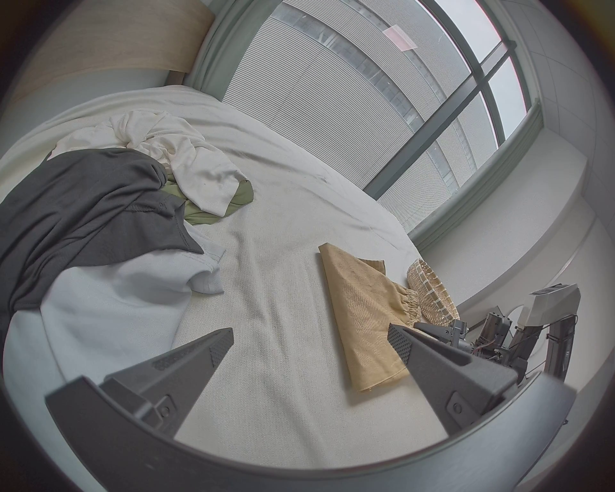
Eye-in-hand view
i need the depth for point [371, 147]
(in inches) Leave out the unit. 45.3
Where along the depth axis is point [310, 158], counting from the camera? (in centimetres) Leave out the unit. 85.6
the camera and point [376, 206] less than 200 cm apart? yes
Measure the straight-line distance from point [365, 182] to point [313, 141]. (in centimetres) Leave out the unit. 59.1
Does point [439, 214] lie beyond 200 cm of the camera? no
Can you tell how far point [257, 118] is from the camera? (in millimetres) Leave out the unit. 895
